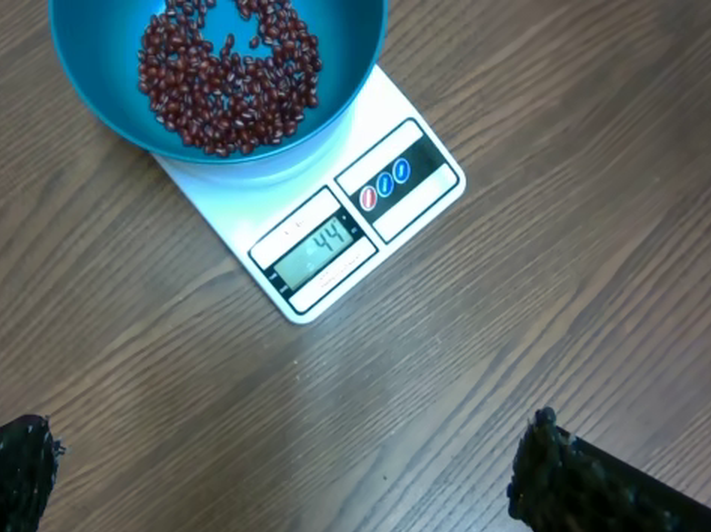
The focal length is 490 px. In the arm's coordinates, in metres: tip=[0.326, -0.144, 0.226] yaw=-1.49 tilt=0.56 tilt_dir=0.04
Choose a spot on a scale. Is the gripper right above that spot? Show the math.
Scale: at (316, 209)
Spot straight below the gripper: (283, 359)
Offset right in the picture ≈ 0.021 m
Offset up in the picture ≈ 0.097 m
Picture right, in the arm's axes = (cos(yaw), sin(yaw)) = (cos(-1.49), sin(-1.49)) = (0.081, -0.997)
Picture up, in the arm's axes = (-sin(yaw), cos(yaw)) = (0.997, 0.081)
Move = offset right × picture right + offset up × picture up = 0.021 × (0.081, -0.997) + 0.097 × (0.997, 0.081) = (0.098, -0.013) m
Target = tip + move = (0.326, -0.144) + (0.098, -0.013) = (0.424, -0.157) m
Length of the move = √(0.098² + (-0.013)²) = 0.099 m
Lined up (within 0.02 m)? 0.099 ≥ 0.02, so no
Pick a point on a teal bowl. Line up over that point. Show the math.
Teal bowl: at (99, 27)
Spot straight below the gripper: (283, 359)
Offset right in the picture ≈ -0.104 m
Offset up in the picture ≈ 0.187 m
Picture right, in the arm's axes = (cos(yaw), sin(yaw)) = (cos(-1.49), sin(-1.49)) = (0.081, -0.997)
Picture up, in the arm's axes = (-sin(yaw), cos(yaw)) = (0.997, 0.081)
Move = offset right × picture right + offset up × picture up = -0.104 × (0.081, -0.997) + 0.187 × (0.997, 0.081) = (0.178, 0.119) m
Target = tip + move = (0.326, -0.144) + (0.178, 0.119) = (0.504, -0.025) m
Length of the move = √(0.178² + 0.119²) = 0.214 m
Already lined up (within 0.02 m)? 0.214 ≥ 0.02, so no
